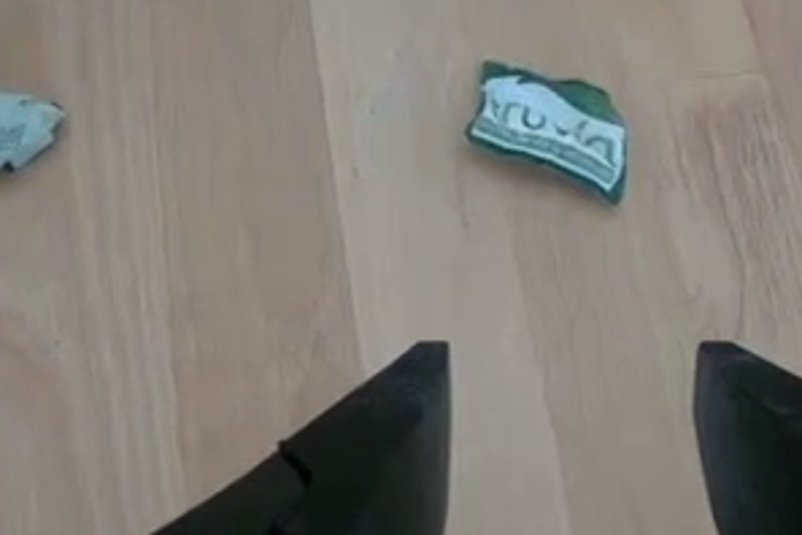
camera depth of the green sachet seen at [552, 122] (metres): 0.253
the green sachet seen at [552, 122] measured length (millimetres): 47
